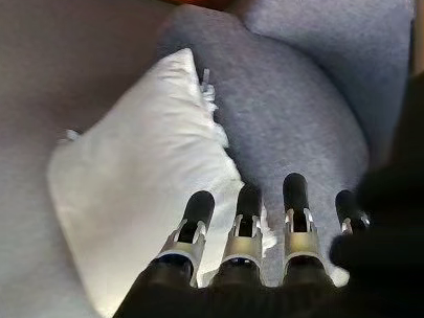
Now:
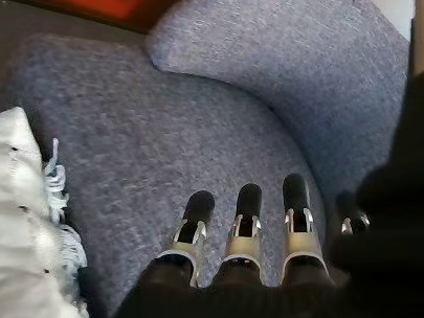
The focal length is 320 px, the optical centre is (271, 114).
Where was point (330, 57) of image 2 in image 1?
[372, 21]
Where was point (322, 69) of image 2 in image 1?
[366, 32]
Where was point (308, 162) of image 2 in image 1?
[351, 108]
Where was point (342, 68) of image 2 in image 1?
[383, 31]
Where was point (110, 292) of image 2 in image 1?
[244, 160]
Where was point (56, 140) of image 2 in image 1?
[207, 70]
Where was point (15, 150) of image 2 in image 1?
[188, 73]
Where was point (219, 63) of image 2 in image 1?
[289, 27]
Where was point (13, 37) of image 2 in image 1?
[121, 15]
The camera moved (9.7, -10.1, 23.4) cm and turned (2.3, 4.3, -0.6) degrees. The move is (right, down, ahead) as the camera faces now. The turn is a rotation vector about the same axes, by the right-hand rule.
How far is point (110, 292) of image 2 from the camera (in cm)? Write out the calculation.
Same point in image 1: (244, 160)
Lens distortion: small
Without the rotation = (244, 160) rotated by (-2.3, -4.3, 0.6) degrees = (219, 173)
Parallax in y = 173 - 292 = -119 px
Pixels from centre = 173 - 114 = 59 px
Depth = (focal length * move down - pixels from centre * move ahead) / parallax = (320 * (-10.1) - 59 * 23.4) / (-119) = (-3232 - 1380.6) / (-119) = -4612.6 / (-119) = 38.8 cm
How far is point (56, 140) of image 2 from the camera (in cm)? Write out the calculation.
Same point in image 1: (207, 70)
Lens distortion: small
Without the rotation = (207, 70) rotated by (-2.3, -4.3, 0.6) degrees = (182, 82)
Parallax in x = 182 - 56 = 126 px
Pixels from centre = 182 - 271 = -89 px
Depth = (focal length * move right - pixels from centre * move ahead) / parallax = (320 * 9.7 - (-89) * 23.4) / 126 = (3104 - (-2082.6)) / 126 = 5186.6 / 126 = 41.2 cm
